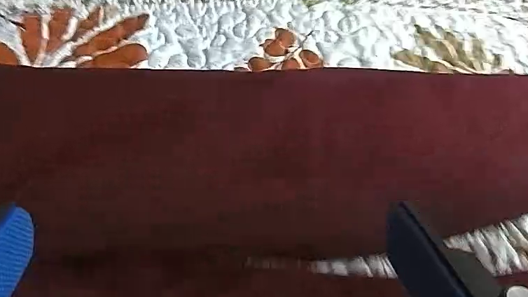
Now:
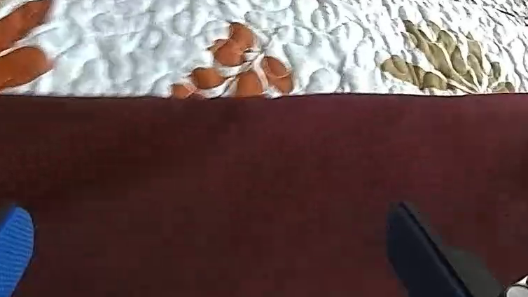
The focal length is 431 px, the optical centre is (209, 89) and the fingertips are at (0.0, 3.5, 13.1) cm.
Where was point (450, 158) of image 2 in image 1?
[451, 118]
